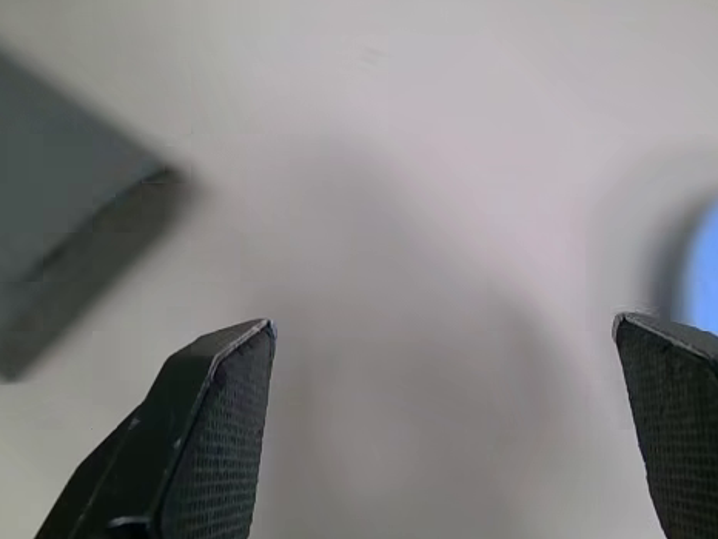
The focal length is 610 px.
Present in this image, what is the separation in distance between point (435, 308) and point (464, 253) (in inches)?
0.99

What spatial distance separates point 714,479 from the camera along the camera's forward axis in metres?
0.068

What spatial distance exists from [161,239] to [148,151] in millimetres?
24

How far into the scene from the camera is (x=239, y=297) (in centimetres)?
15.8

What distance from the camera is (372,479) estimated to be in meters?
0.131

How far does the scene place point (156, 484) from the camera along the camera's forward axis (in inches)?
2.36

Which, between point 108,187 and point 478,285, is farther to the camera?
point 478,285

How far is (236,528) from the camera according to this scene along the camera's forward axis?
0.255ft

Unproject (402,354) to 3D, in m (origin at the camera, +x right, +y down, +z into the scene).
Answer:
(0.012, 0.023, 0.161)

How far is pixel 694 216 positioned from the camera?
23.2cm

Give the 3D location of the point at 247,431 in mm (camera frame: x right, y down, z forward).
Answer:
(-16, 23, 86)

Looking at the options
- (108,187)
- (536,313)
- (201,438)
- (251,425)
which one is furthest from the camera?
(536,313)

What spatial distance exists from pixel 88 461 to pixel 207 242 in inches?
4.17

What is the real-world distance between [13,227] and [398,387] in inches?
3.66

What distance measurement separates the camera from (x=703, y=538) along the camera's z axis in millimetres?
70

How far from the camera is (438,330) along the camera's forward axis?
0.171 m

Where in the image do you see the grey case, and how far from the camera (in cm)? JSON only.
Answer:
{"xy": [3, 262], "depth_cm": 11.9}

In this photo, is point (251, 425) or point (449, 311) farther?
point (449, 311)
